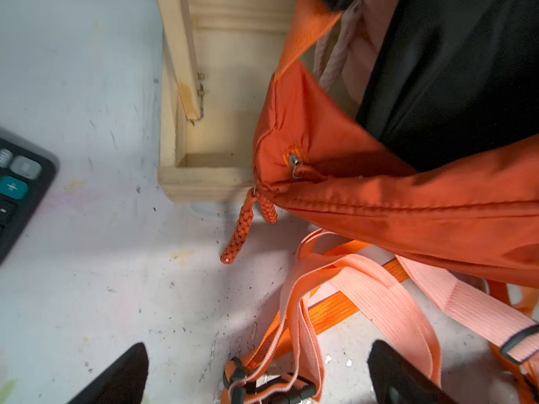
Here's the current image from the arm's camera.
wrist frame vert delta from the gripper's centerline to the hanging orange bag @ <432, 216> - up: 1.4 inches
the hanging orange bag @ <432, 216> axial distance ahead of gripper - 1.7 inches
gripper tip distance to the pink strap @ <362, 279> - 6.8 inches
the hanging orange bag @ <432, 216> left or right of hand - right
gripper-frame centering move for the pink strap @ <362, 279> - right: 4.2 inches, down: 2.8 inches
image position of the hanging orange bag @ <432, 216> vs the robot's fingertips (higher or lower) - higher
